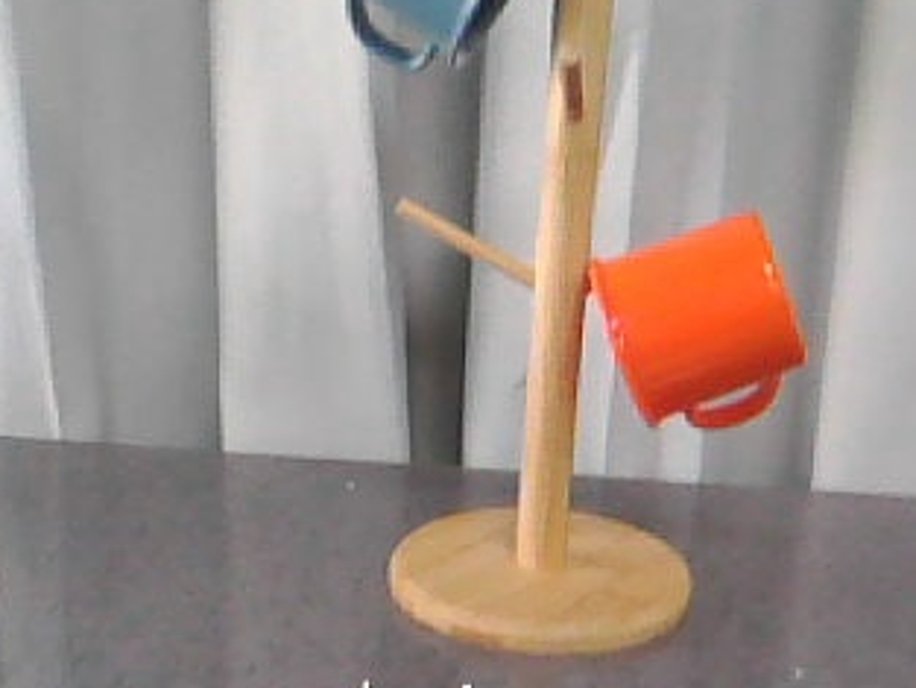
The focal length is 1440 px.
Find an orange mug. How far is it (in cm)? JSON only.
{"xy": [697, 305], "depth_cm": 54.5}
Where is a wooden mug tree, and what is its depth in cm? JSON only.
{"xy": [554, 581], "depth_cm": 61.1}
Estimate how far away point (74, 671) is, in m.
0.547
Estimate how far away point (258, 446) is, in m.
0.784
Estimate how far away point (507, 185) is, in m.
0.711
